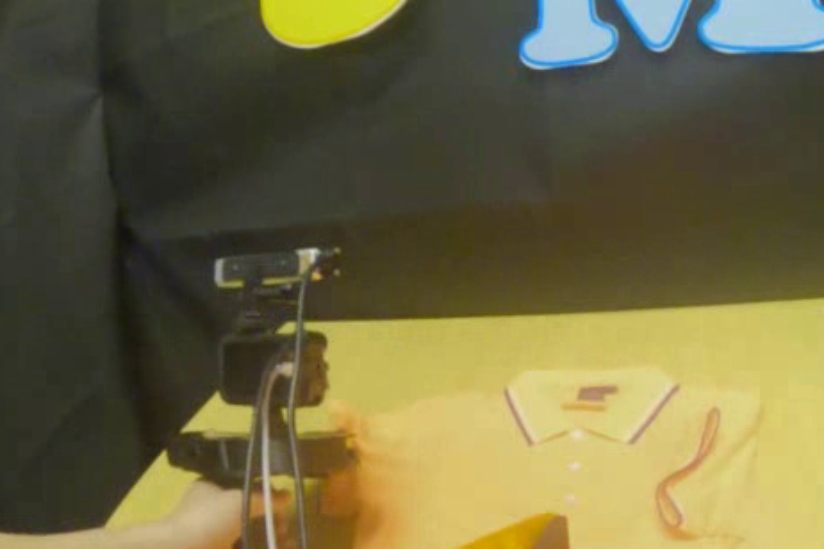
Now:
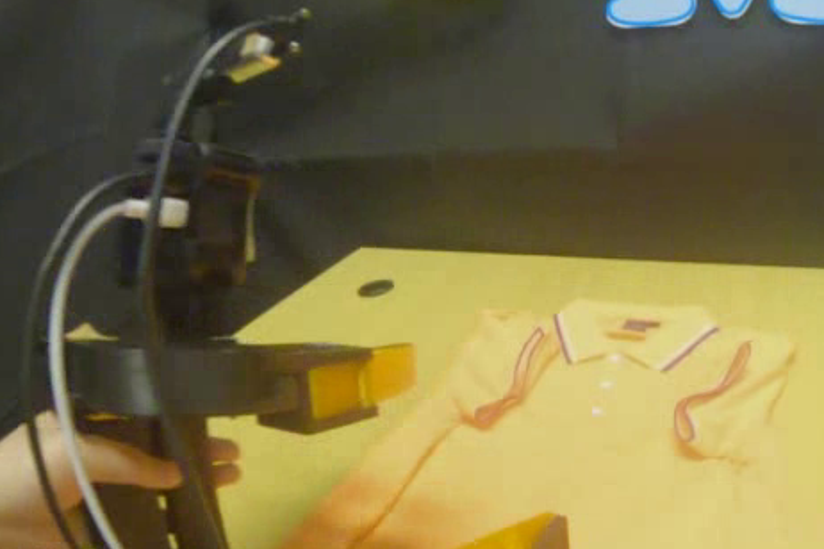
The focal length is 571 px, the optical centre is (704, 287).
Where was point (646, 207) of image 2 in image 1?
[580, 257]
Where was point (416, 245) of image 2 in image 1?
[337, 318]
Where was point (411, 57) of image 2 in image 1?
[310, 115]
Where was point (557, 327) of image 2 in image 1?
[510, 404]
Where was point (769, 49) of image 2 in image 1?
[700, 81]
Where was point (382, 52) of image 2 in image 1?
[279, 111]
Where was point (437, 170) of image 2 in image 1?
[355, 233]
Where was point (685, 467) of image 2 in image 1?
out of view
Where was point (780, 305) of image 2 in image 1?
[734, 350]
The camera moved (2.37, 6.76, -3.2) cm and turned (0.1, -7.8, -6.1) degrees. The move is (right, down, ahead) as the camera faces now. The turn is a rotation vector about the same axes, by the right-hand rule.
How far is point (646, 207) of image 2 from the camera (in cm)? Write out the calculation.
Same point in image 1: (580, 257)
Lens distortion: too large to triangulate
Depth by eye ≈ 75.6 cm
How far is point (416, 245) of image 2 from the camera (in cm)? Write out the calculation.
Same point in image 1: (337, 318)
Lens distortion: too large to triangulate
Depth by eye ≈ 82.0 cm
